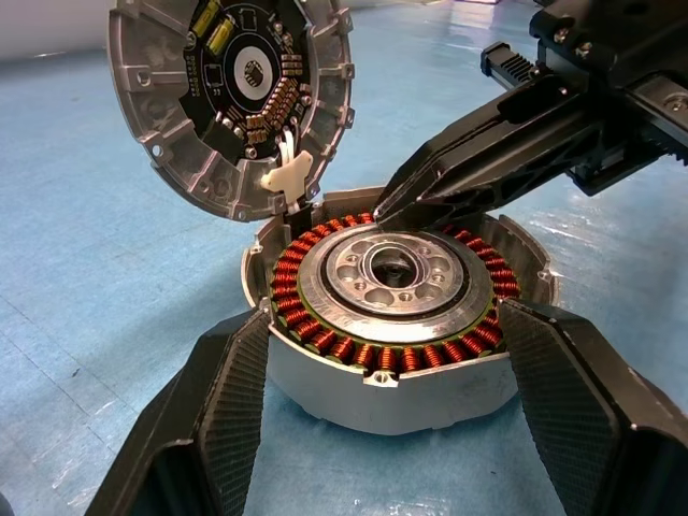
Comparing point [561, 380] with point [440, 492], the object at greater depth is point [440, 492].
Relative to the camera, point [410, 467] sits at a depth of 12.1 centimeters.
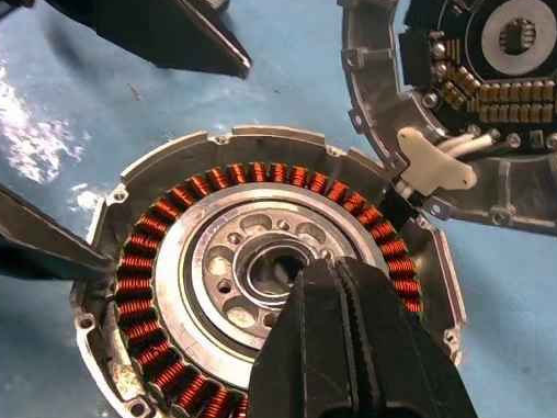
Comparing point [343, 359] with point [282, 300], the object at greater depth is point [282, 300].
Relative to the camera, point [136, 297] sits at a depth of 10.6 centimeters.
